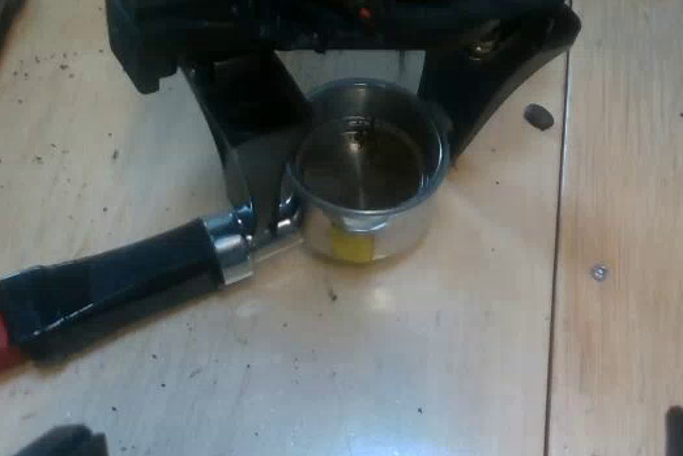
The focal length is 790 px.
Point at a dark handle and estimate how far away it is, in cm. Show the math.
Pixel: (62, 307)
Opposite edges: (6, 327), (213, 249)
Size in the image = sqrt((213 - 6)**2 + (327 - 249)**2) = 221 px
True size ~ 7.0 cm
Depth = focal length * true size / size in the image = 790 * 7.0 / 221 = 25.0 cm
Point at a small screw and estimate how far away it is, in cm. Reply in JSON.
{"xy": [598, 272], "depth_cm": 29.9}
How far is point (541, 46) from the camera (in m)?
0.249
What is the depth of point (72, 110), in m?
0.324
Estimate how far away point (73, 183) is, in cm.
31.0
